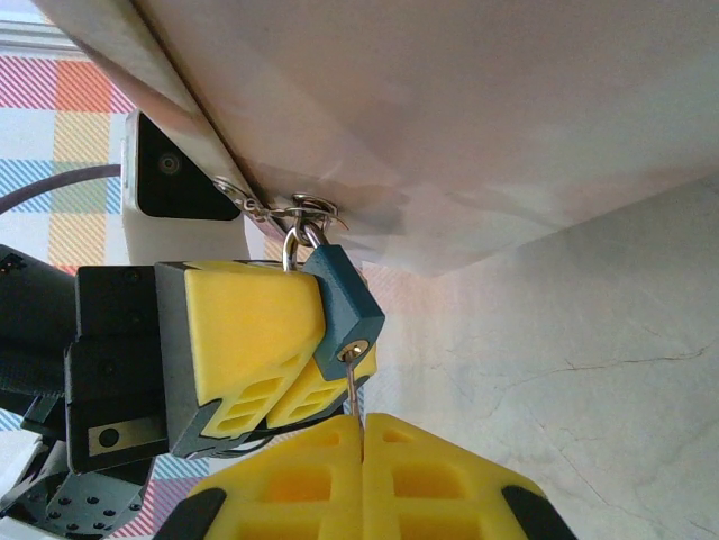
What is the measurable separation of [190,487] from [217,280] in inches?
29.16

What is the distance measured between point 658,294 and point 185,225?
169 millimetres

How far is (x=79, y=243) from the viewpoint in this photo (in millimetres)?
726

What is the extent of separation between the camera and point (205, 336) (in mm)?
109

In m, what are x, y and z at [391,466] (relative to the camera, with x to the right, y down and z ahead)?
(0.006, 0.031, 0.070)

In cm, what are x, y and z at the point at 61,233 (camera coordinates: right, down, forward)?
(-48.4, -6.3, 72.3)

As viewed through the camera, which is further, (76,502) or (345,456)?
(76,502)

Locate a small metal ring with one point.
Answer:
(307, 206)

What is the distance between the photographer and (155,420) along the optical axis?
0.15m

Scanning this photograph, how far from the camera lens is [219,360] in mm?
107

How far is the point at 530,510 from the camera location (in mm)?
57

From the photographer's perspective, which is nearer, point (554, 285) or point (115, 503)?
point (554, 285)

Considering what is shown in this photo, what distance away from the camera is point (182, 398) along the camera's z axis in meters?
0.12

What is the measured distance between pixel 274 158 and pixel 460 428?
26.9 centimetres

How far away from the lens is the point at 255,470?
6.8 cm

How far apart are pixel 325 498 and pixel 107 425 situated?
10.7cm

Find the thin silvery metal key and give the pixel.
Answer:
(355,402)

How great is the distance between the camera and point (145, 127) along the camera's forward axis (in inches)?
6.10

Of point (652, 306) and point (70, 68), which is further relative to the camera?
point (70, 68)
